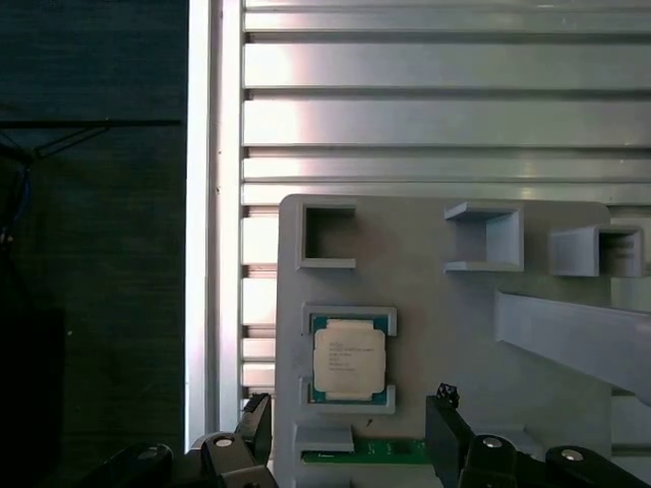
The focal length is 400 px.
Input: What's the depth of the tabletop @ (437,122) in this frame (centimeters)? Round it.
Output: Roughly 27 cm from the viewpoint.
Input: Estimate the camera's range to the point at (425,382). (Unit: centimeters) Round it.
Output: About 26 cm.
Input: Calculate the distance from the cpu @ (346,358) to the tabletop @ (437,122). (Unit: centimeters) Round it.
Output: Straight line: 17 cm.
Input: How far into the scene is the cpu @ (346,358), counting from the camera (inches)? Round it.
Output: That's 10 in.
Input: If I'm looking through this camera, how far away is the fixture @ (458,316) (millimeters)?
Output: I'd say 260 mm.
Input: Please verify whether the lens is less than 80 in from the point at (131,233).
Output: Yes
